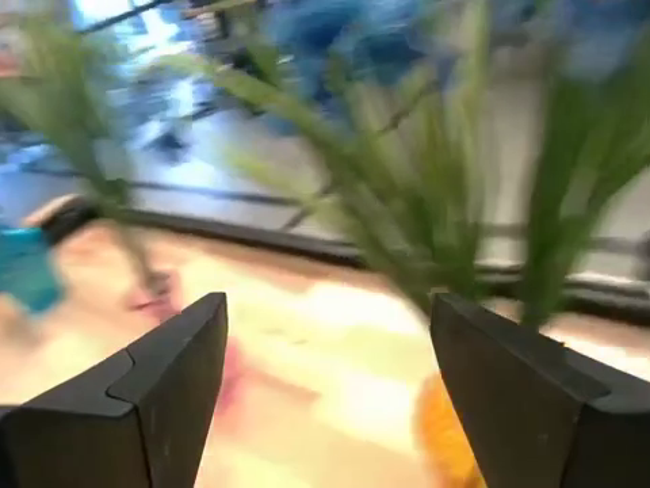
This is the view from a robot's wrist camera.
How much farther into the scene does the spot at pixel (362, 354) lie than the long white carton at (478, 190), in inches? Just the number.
no long white carton in this image

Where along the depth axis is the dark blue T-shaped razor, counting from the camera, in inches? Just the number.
not in view

